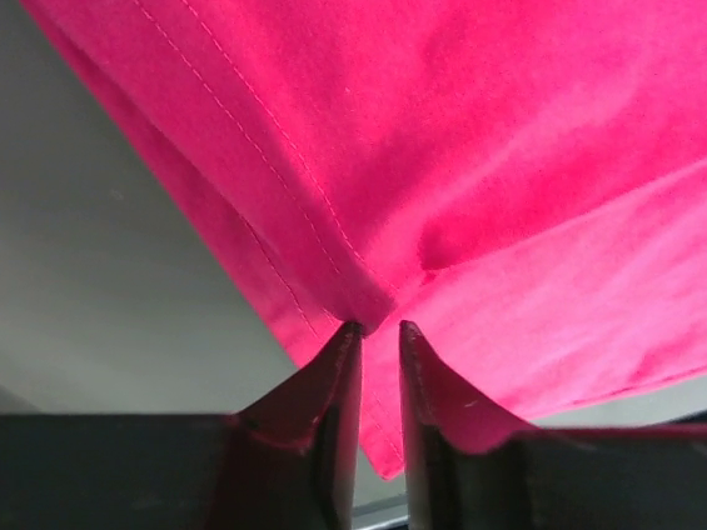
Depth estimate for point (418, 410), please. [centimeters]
8.1 centimeters.
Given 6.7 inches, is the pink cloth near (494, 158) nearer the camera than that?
Yes.
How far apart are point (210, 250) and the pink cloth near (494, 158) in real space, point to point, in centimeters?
8.0 centimeters.
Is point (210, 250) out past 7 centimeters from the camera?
Yes.
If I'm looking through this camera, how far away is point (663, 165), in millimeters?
123 millimeters.
